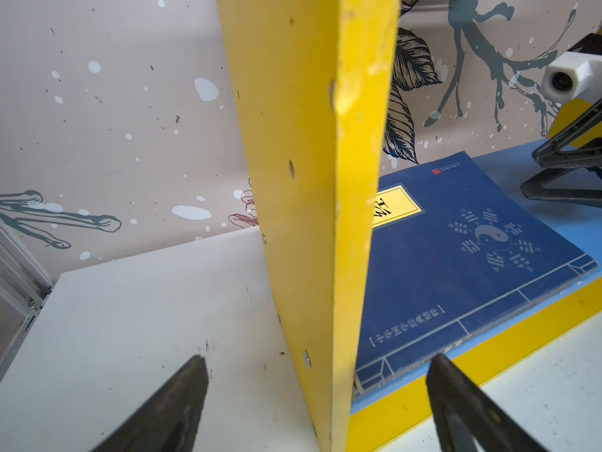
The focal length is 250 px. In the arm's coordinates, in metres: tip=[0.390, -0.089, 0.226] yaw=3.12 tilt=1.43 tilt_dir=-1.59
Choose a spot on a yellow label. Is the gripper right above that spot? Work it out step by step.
Yellow label: pixel (396, 206)
Where the gripper would land: below the picture
Offset right in the picture: about 0.067 m
Offset up in the picture: about 0.128 m
Picture right, in the arm's axes = (cos(yaw), sin(yaw)) = (cos(3.12), sin(3.12)) = (-1.000, 0.022)
Picture up, in the arm's axes = (-sin(yaw), cos(yaw)) = (-0.022, -1.000)
Move = offset right * picture right + offset up * picture up = 0.067 * (-1.000, 0.022) + 0.128 * (-0.022, -1.000) = (-0.070, -0.127) m
Goal = tip + move = (0.390, -0.089) + (-0.070, -0.127) = (0.320, -0.216) m
Distance to move = sqrt((-0.070)^2 + (-0.127)^2) = 0.145 m
Lined up (within 0.02 m)? 0.145 >= 0.02, so no
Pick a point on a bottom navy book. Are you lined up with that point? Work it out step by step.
Bottom navy book: pixel (468, 261)
Where the gripper would land: below the picture
Offset right in the picture: about 0.104 m
Offset up in the picture: about 0.078 m
Picture right, in the arm's axes = (cos(yaw), sin(yaw)) = (cos(3.12), sin(3.12)) = (-1.000, 0.022)
Picture up, in the arm's axes = (-sin(yaw), cos(yaw)) = (-0.022, -1.000)
Move = offset right * picture right + offset up * picture up = 0.104 * (-1.000, 0.022) + 0.078 * (-0.022, -1.000) = (-0.106, -0.076) m
Goal = tip + move = (0.390, -0.089) + (-0.106, -0.076) = (0.284, -0.165) m
Distance to move = sqrt((-0.106)^2 + (-0.076)^2) = 0.130 m
Lined up (within 0.02 m)? 0.130 >= 0.02, so no
